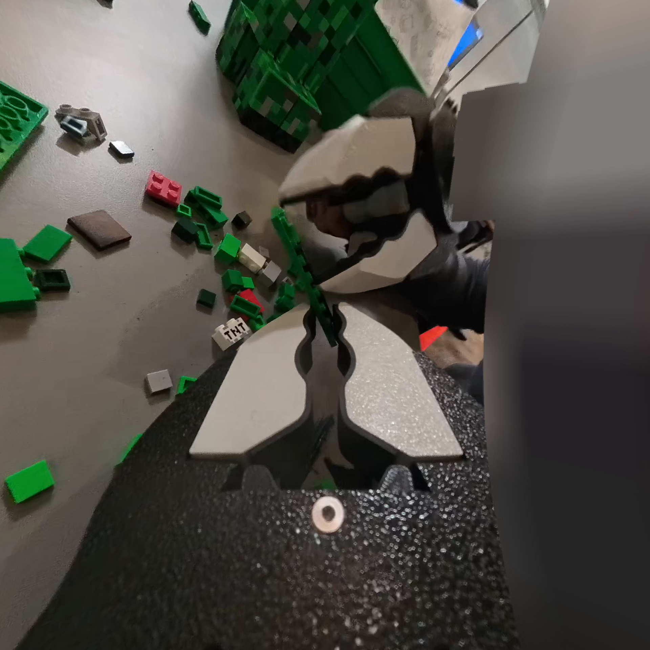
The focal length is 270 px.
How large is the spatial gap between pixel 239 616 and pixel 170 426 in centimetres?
4.4

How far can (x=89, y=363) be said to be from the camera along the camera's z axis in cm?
10.1

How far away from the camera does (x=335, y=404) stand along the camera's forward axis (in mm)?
180

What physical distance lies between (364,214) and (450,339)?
2.808 m

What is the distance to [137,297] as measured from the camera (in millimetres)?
123

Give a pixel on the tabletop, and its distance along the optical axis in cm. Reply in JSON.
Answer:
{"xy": [105, 351], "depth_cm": 10.6}

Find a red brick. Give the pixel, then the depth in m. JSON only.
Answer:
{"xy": [163, 183], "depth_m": 0.152}

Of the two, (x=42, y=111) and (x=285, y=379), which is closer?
(x=285, y=379)

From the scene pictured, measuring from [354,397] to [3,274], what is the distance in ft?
0.393

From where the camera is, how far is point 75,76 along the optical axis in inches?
5.88

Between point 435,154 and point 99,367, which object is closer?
point 99,367

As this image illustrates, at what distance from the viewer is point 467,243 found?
1478 mm

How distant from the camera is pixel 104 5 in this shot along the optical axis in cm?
19.0

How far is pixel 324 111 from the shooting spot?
37.9 centimetres

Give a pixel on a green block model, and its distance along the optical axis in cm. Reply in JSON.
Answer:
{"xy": [281, 70], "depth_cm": 24.4}

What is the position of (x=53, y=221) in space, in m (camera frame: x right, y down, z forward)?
(-0.112, -0.043, 0.112)

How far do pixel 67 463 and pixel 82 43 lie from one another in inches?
9.22

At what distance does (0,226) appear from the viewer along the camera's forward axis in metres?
0.100

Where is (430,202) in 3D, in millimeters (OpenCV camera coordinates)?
(65, -75, 168)

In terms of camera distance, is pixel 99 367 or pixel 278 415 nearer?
pixel 278 415
